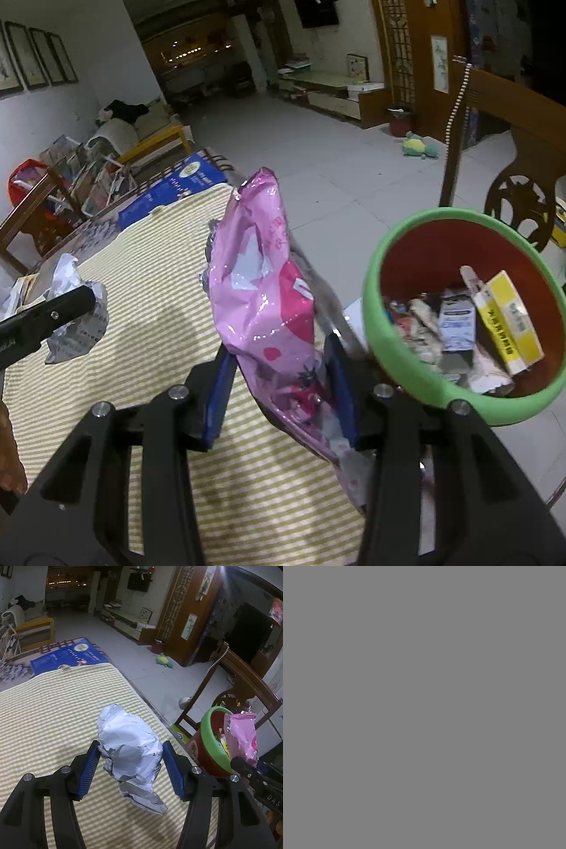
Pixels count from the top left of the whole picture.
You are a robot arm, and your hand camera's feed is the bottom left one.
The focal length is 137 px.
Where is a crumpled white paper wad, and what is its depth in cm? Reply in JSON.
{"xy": [131, 749], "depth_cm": 9.7}
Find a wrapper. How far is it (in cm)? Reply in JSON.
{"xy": [242, 735], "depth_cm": 13.0}
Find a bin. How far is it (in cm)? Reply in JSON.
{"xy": [209, 734], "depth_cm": 28.1}
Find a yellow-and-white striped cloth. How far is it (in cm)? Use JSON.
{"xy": [31, 726], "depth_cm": 25.0}
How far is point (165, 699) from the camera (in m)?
1.551
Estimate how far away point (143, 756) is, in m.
0.099
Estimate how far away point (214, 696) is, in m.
1.887
